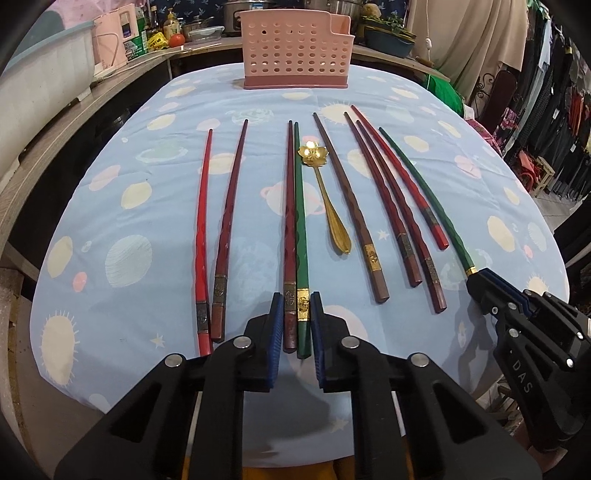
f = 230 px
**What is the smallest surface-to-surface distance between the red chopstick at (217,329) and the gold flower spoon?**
2 inches

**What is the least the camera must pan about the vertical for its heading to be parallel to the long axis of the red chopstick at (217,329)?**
4°

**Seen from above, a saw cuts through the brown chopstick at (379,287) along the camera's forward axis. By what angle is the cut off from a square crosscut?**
77°

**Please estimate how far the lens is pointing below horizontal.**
57°

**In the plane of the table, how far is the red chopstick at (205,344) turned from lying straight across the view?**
80°

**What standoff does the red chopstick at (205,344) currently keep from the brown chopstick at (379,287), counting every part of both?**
4 inches

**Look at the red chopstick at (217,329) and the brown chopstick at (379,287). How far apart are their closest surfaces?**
2 inches

